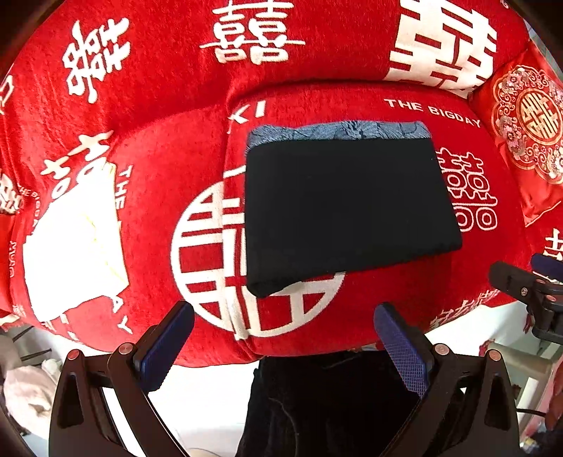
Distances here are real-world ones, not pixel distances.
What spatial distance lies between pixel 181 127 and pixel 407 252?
498 mm

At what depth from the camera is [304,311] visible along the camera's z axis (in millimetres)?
312

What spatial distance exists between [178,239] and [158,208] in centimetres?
8.0

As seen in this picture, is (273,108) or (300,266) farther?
(273,108)

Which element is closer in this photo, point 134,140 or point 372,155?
point 372,155

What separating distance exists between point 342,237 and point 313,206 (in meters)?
0.048

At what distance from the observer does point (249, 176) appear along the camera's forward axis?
263 mm

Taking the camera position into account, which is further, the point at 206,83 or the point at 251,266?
the point at 206,83

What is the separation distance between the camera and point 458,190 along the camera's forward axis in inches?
12.24

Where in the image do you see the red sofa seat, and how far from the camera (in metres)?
(404, 288), 0.299 metres

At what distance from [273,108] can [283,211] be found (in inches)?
11.11

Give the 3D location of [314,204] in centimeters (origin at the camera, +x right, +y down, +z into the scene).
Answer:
(3.7, -3.9, 24.6)

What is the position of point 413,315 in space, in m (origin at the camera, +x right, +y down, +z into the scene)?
(0.217, 0.128, 0.295)

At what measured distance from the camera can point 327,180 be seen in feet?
0.820

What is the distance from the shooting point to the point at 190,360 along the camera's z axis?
34.0cm

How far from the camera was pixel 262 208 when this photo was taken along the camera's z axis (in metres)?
0.252

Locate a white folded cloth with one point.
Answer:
(69, 245)

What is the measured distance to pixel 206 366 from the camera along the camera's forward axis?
1.166ft

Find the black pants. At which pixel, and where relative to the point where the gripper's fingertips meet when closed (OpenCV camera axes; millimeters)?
[345,208], offset (74, -70, 113)

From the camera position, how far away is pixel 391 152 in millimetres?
251
